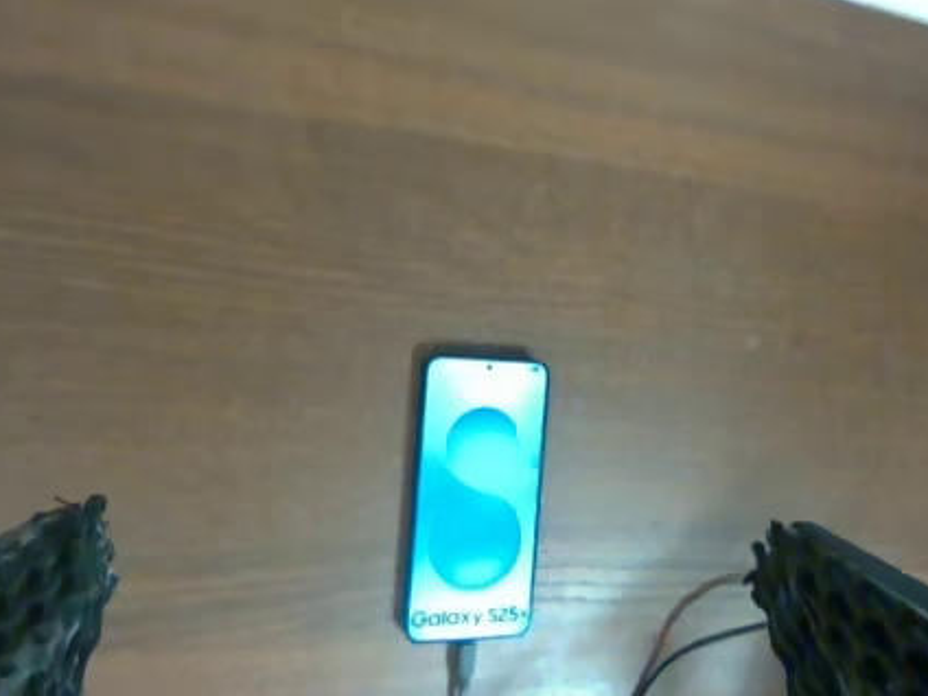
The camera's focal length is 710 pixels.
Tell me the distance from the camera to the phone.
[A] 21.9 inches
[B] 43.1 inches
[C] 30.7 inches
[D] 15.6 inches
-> [D]
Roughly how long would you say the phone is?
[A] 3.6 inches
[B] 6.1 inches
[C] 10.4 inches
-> [B]
